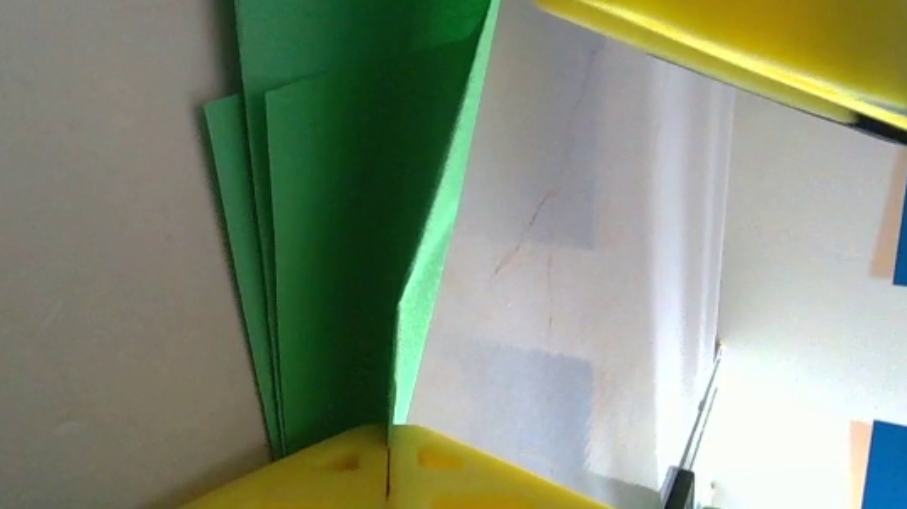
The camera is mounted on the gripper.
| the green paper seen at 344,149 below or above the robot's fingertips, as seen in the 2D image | Above |
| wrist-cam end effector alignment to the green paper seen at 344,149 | Left by 0.6 cm and up by 4.2 cm |
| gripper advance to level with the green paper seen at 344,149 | 1.2 cm |
